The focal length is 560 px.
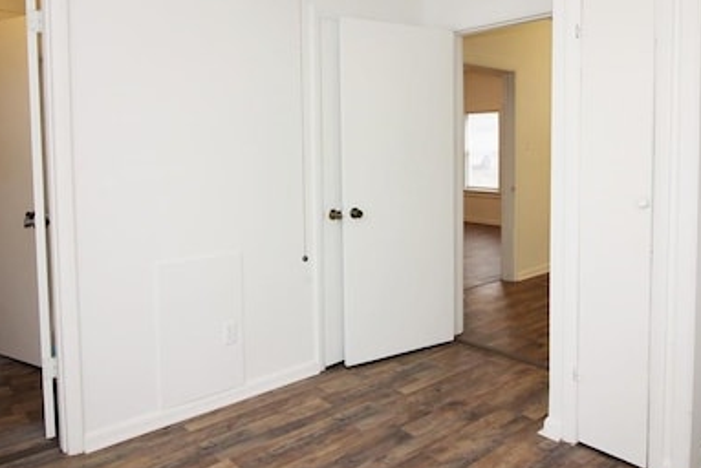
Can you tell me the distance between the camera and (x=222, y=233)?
306 centimetres

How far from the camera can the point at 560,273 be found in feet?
8.48

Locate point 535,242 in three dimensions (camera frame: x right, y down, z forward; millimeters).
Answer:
(1931, 74, 5767)

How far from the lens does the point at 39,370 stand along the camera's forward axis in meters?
3.73

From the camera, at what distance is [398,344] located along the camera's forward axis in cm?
372

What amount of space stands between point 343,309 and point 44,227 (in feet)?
5.68

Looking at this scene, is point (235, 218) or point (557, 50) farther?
point (235, 218)

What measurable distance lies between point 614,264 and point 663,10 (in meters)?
1.06

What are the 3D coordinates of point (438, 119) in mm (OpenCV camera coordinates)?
(599, -783, 3710)

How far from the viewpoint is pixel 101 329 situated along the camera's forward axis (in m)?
2.73

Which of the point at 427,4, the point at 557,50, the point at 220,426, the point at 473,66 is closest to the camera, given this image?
the point at 557,50

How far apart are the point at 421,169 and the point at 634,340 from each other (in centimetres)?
175

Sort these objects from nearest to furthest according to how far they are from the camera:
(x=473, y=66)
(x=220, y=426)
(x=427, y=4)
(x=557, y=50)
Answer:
(x=557, y=50), (x=220, y=426), (x=427, y=4), (x=473, y=66)

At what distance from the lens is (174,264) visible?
9.49 ft

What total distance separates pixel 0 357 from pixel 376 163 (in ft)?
9.35

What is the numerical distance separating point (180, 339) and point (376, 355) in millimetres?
1263

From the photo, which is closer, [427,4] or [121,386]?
[121,386]

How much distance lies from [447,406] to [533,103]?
12.0 feet

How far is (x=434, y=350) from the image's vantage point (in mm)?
3873

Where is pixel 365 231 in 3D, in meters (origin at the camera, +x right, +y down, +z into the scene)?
(0.10, -0.03, 3.51)

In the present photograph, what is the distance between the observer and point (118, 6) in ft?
8.47

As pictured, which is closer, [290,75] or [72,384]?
[72,384]

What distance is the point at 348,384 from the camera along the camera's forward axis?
337 cm
